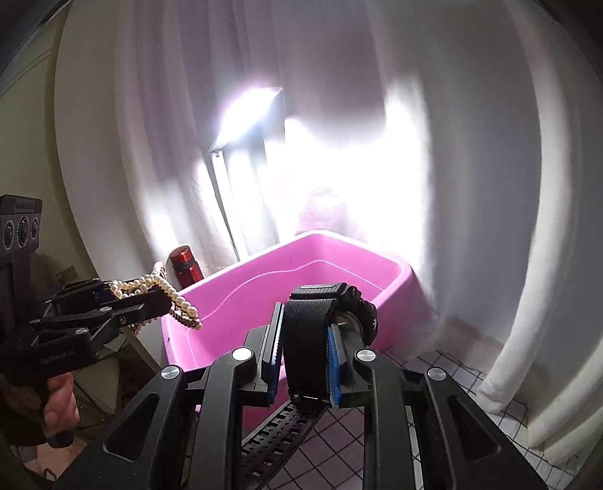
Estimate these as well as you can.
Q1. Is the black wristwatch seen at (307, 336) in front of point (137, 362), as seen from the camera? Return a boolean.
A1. true

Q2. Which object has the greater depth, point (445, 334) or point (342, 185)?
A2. point (342, 185)

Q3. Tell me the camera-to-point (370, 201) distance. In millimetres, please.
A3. 430 millimeters

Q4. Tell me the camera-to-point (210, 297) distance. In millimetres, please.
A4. 403 millimeters

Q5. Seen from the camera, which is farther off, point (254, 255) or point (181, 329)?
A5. point (254, 255)

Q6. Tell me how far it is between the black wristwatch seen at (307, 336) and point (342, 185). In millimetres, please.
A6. 392 millimeters

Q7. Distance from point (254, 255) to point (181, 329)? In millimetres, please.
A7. 198 millimeters

